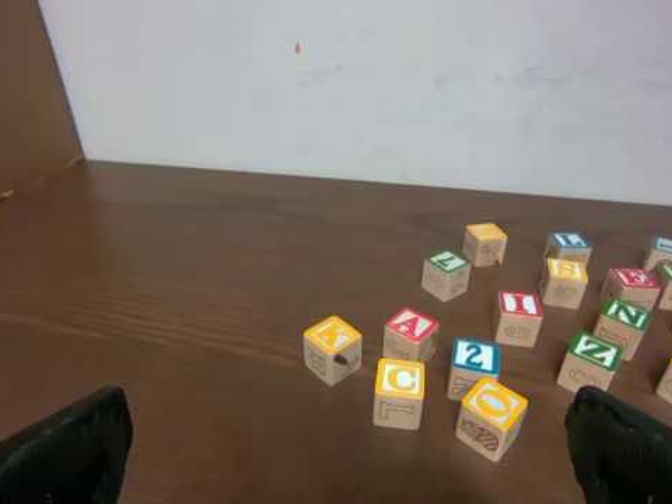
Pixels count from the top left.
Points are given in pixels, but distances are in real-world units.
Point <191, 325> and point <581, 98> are 49 cm apart.
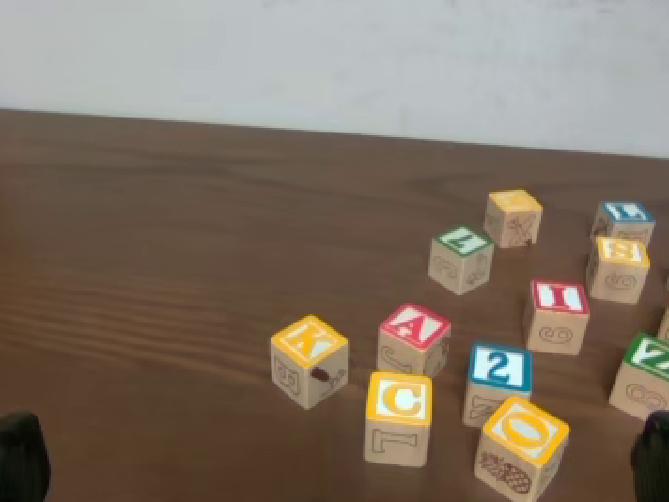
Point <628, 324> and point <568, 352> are 5 cm apart.
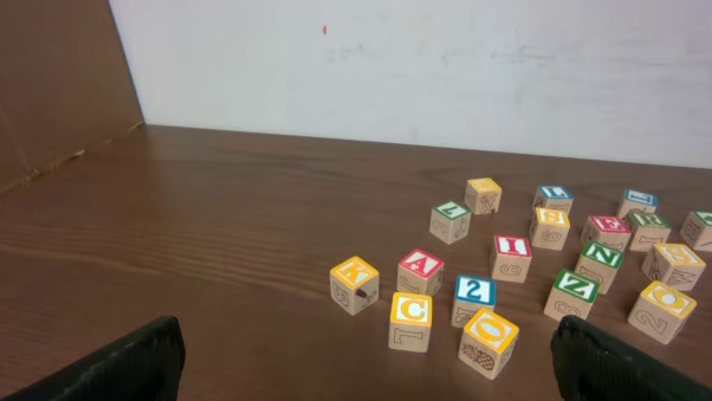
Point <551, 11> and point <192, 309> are 54 cm apart.
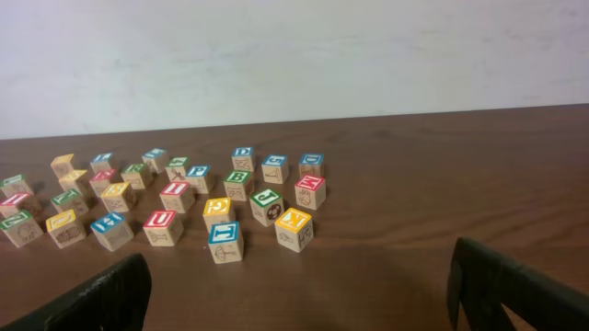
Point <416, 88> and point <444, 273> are 39 cm apart.
